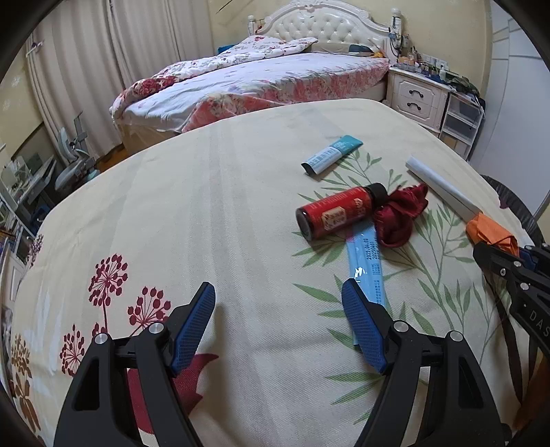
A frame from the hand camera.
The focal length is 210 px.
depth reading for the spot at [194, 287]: 13.0 cm
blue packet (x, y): [368, 261]
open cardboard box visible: N
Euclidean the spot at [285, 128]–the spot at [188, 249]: 19.9 cm
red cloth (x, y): [400, 213]
